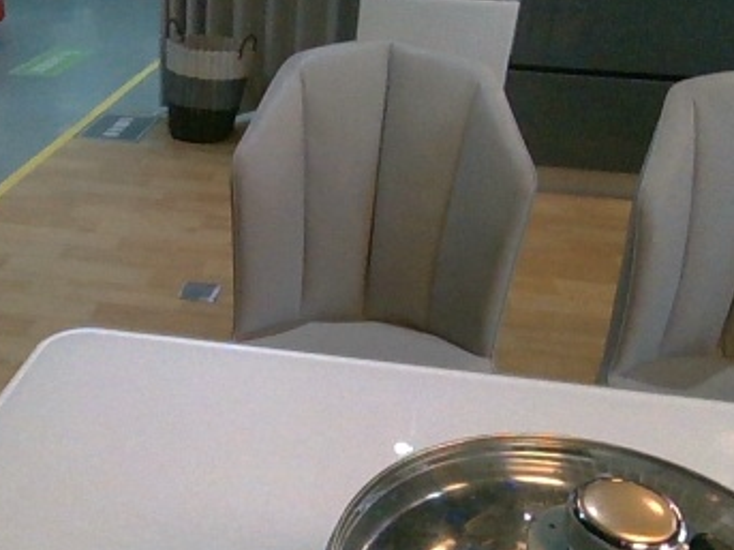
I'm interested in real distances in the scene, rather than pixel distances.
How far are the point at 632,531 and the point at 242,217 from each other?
1117 mm

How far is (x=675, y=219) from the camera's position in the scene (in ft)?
4.627

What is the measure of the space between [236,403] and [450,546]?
0.355 meters

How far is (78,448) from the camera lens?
2.220 ft

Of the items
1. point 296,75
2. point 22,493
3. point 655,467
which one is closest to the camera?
point 655,467

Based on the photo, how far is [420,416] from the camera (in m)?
0.777

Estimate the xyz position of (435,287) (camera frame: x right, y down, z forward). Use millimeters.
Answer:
(114, 25, 1517)

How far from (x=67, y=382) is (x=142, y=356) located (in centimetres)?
8.3

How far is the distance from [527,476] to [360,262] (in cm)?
109.0

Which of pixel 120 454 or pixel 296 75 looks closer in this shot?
pixel 120 454

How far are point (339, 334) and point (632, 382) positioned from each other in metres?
0.486

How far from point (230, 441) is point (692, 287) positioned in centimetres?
101.2

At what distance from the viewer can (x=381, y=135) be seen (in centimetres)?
147.3

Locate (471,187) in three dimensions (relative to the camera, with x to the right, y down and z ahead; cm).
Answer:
(16.3, -13.7, 143.7)

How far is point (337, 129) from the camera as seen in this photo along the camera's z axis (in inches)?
57.22

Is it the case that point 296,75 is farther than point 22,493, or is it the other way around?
point 296,75

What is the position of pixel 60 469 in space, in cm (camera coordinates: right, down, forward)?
(-24.5, 15.5, 64.8)

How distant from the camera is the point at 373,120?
146.5 cm

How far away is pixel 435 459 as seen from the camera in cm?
45.3

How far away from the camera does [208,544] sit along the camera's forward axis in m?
0.592

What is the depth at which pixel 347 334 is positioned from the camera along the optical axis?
1.509 meters

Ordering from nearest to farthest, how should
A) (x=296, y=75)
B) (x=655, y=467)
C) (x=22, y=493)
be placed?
(x=655, y=467) < (x=22, y=493) < (x=296, y=75)
